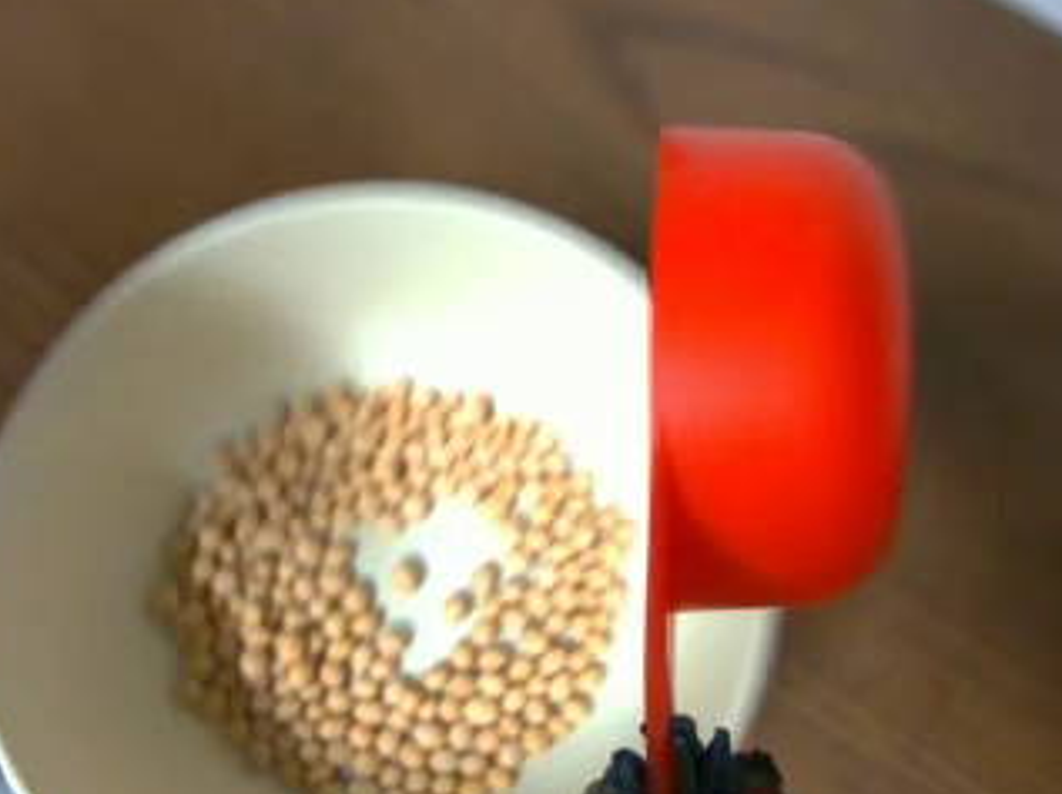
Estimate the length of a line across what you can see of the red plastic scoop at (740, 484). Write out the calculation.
Actual size: about 2.3 cm
Endpoints: (654, 483), (899, 487)
Size in pixels = sqrt((899 - 654)^2 + (487 - 483)^2) = 245 px
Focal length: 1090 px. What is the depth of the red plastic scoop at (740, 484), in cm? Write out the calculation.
Distance = focal length * actual size / size in pixels = 1090 * 2.3 / 245 = 10.2 cm
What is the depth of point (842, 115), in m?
0.389
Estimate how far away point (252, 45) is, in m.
0.370
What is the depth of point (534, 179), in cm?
36.9
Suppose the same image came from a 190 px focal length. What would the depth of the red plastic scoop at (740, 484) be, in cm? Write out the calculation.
Distance = focal length * actual size / size in pixels = 190 * 2.3 / 245 = 1.8 cm
